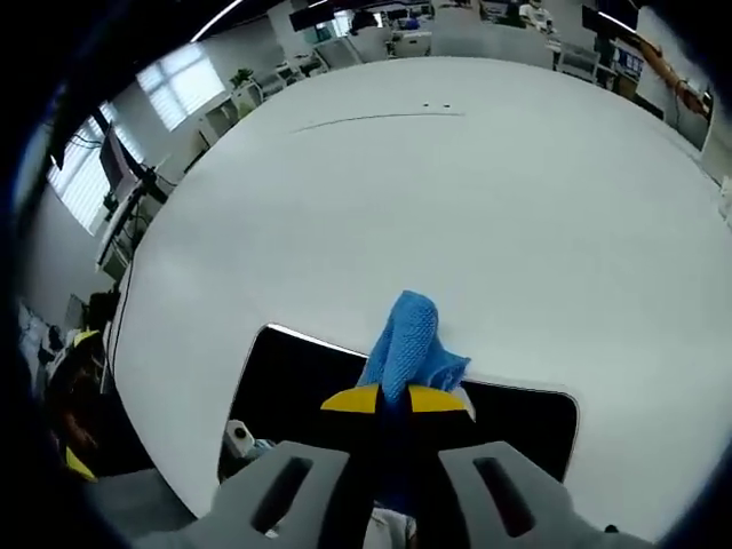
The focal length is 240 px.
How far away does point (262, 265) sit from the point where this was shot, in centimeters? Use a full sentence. Point (262, 265) is at a depth of 21.4 cm.
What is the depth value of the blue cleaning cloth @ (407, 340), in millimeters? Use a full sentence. The depth of the blue cleaning cloth @ (407, 340) is 112 mm.
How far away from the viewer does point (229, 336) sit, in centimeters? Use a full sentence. The range from the camera to point (229, 336) is 18.2 cm.
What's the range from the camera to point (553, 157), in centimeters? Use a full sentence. Seen from the camera, point (553, 157) lies at a depth of 20.7 cm.
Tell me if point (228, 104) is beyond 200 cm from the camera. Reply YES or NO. YES
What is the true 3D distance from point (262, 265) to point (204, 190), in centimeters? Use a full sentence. As the crow flies, point (262, 265) to point (204, 190) is 33.8 cm.
